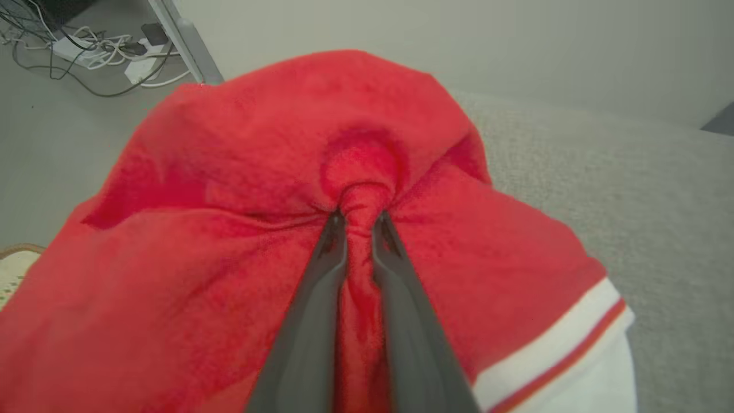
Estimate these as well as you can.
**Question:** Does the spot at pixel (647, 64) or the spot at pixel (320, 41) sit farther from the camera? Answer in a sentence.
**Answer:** Of the spot at pixel (647, 64) and the spot at pixel (320, 41), the camera is farther from the spot at pixel (320, 41).

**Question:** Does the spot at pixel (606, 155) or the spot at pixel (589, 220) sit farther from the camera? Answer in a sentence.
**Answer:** Of the spot at pixel (606, 155) and the spot at pixel (589, 220), the camera is farther from the spot at pixel (606, 155).

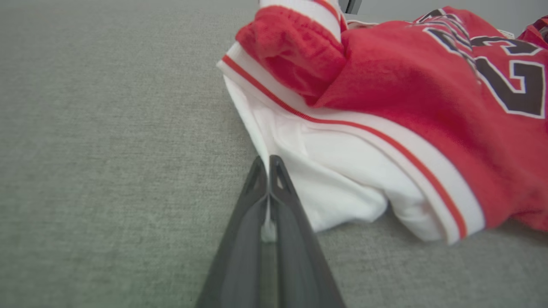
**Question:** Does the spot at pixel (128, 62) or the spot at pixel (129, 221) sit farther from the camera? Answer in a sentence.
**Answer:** Of the spot at pixel (128, 62) and the spot at pixel (129, 221), the camera is farther from the spot at pixel (128, 62).

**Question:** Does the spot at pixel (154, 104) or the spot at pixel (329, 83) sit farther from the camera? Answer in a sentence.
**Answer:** Of the spot at pixel (154, 104) and the spot at pixel (329, 83), the camera is farther from the spot at pixel (154, 104).

